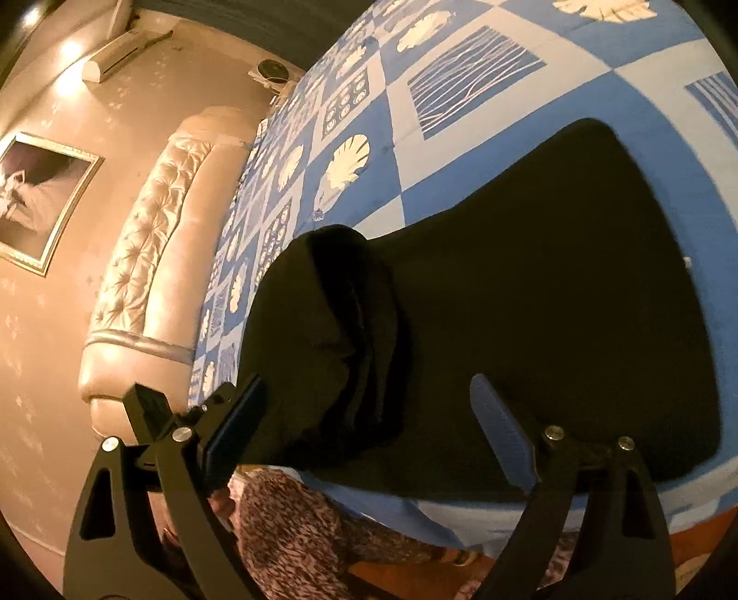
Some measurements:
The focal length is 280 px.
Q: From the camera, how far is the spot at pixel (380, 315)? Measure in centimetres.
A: 17.7cm.
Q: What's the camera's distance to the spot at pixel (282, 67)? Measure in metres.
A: 1.965m, roughly.
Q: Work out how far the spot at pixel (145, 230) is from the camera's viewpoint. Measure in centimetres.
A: 105.5cm from the camera.
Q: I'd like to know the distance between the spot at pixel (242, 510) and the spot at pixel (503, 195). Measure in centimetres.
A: That's roughly 47.3cm.
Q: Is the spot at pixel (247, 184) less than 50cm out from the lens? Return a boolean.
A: False
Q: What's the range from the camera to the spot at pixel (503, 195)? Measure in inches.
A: The spot at pixel (503, 195) sits about 5.9in away.
